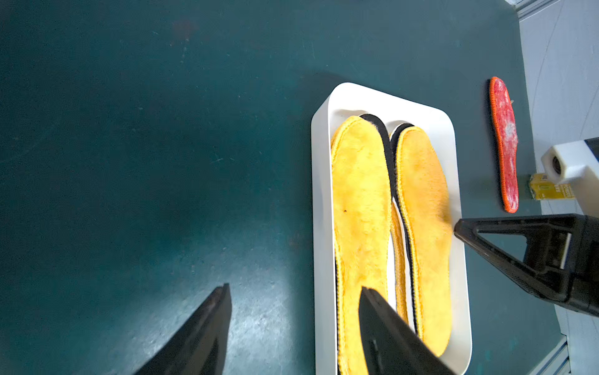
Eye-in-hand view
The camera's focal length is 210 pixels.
what in-plane offset gets the end effector aligned with the shallow white plastic tray located at [352, 99] in the wrist cam view
Right 0.054 metres / up 0.064 metres
Robot, how far forward along the approach axis is the shallow white plastic tray located at [352, 99] from your fingertips?
About 0.152 metres
